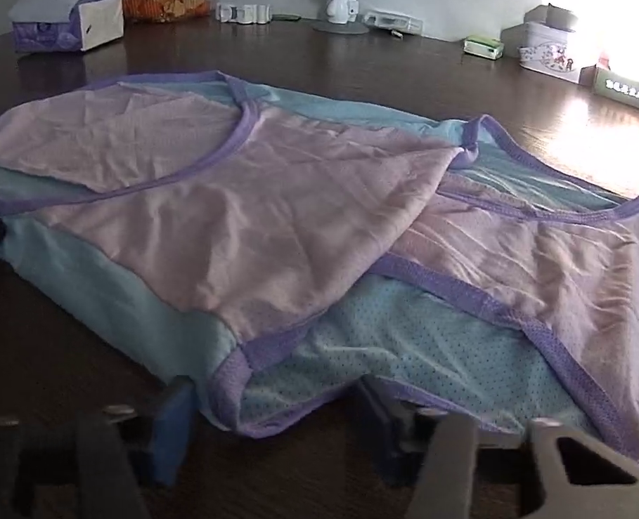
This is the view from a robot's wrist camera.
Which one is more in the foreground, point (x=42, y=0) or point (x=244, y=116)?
Point (x=244, y=116)

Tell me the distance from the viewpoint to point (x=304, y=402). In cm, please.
16.9 centimeters

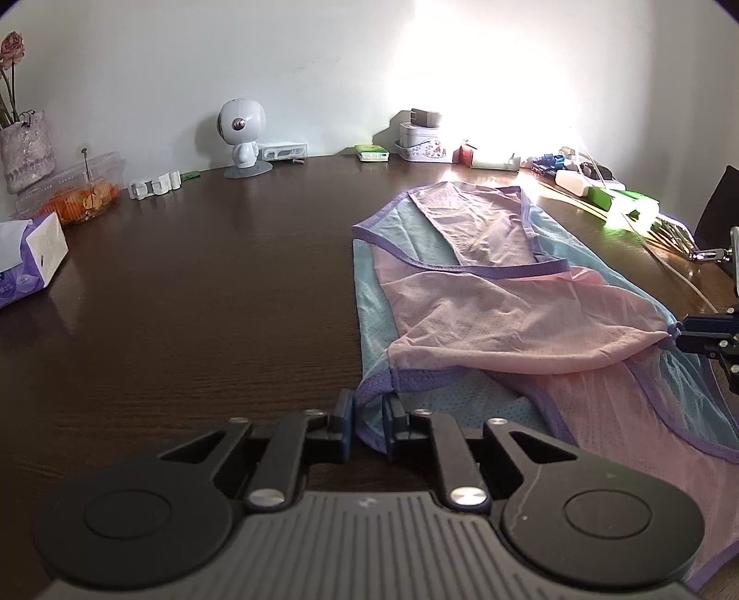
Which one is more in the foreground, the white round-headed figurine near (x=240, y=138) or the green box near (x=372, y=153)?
The white round-headed figurine

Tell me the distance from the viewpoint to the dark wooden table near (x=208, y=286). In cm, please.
26.6 centimeters

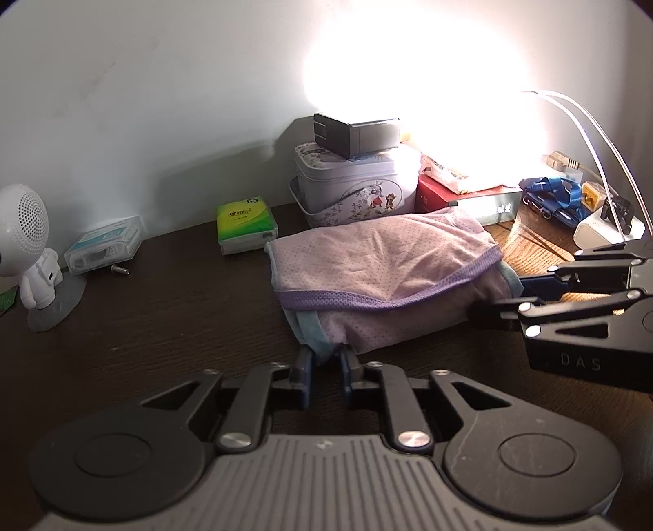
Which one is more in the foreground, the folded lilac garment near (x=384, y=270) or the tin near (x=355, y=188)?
The folded lilac garment

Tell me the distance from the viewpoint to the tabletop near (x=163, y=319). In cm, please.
20.4 centimeters

